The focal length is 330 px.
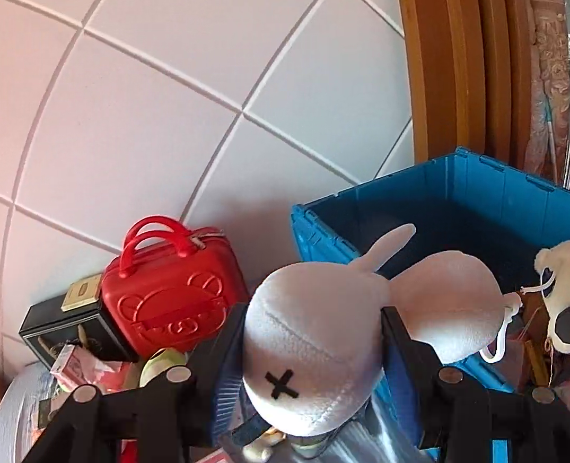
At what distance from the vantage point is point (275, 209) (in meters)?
0.83

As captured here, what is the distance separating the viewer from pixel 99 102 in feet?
1.89

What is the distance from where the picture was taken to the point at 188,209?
29.59 inches

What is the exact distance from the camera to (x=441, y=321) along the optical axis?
11.8cm

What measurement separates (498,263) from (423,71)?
48.8cm

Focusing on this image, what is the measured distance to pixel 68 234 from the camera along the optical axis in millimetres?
659

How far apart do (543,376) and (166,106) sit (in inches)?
33.80

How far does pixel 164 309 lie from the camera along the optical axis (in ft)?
2.03

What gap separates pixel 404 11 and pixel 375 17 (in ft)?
0.29

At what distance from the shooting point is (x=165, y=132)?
0.66 m

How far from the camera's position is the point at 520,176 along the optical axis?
481 mm

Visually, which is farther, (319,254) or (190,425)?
(319,254)

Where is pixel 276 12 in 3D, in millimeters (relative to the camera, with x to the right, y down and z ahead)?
(-29, -493, 618)

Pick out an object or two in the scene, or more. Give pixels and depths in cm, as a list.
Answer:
- black box (74, 322): 60.0 cm
- red toy suitcase (175, 290): 60.8 cm
- white plush rabbit (313, 348): 9.0 cm
- blue crate (514, 200): 50.7 cm

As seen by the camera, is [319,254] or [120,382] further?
[120,382]

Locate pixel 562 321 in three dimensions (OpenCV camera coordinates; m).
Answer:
(0.124, 0.042, 0.103)

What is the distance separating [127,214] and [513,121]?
1.17 metres

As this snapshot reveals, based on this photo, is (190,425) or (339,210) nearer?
(190,425)
